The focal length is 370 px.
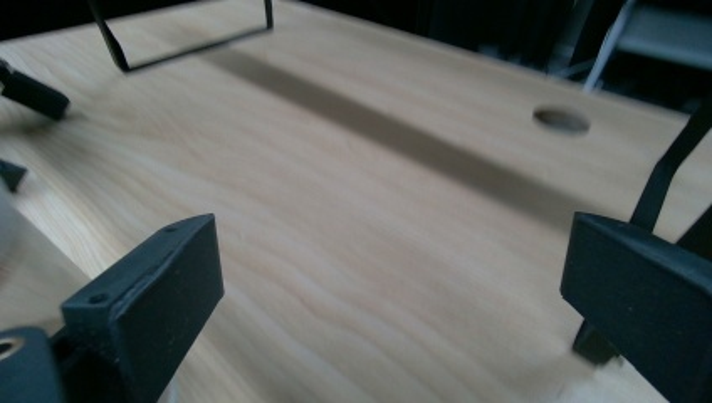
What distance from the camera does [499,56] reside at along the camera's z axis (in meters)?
2.000

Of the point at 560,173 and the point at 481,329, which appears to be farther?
the point at 560,173

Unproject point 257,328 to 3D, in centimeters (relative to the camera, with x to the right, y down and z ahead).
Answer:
(-4.8, 6.2, 17.8)

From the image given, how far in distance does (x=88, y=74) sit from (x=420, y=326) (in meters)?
0.411

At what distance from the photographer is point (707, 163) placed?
291mm

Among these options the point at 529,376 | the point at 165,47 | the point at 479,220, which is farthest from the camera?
the point at 165,47

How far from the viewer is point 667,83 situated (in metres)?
1.762

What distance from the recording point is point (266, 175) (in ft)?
0.876

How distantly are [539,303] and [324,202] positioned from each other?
0.142 metres

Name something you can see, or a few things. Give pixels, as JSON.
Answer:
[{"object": "cup", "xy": [7, 240]}]

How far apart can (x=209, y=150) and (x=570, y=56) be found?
203.9cm

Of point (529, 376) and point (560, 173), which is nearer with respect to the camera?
point (529, 376)

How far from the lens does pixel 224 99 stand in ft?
1.139

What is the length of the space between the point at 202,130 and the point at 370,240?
182 mm

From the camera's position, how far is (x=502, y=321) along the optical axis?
0.613 ft

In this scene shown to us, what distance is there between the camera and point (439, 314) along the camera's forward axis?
188mm

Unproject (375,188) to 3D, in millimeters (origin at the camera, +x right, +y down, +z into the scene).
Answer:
(14, -9, 260)

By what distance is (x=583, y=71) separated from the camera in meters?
1.787
